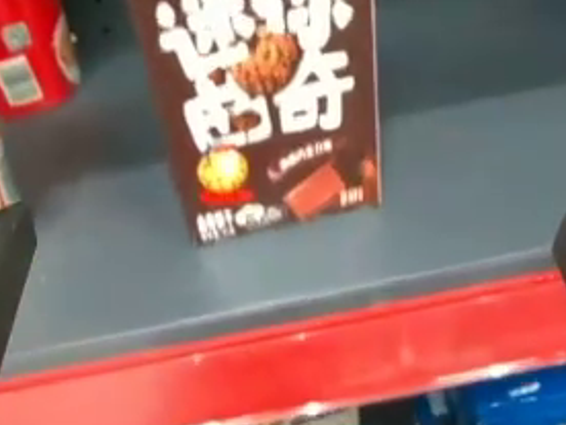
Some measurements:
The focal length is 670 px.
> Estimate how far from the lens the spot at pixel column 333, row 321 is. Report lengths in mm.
279 mm
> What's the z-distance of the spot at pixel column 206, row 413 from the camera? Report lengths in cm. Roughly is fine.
28 cm
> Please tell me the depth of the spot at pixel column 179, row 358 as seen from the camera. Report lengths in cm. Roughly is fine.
27 cm
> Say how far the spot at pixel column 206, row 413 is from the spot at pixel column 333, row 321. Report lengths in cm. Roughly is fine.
7 cm
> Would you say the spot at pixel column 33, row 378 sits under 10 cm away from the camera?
No
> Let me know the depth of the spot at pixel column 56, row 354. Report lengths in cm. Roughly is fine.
27 cm
